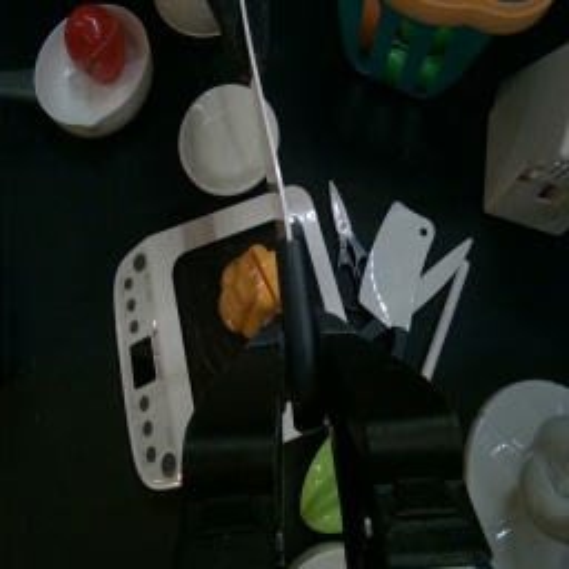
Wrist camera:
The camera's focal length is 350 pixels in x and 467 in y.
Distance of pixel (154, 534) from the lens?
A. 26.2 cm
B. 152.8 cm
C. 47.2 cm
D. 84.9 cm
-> A
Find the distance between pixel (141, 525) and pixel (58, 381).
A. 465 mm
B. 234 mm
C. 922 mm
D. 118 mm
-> D
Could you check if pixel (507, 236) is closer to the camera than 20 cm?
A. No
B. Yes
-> A
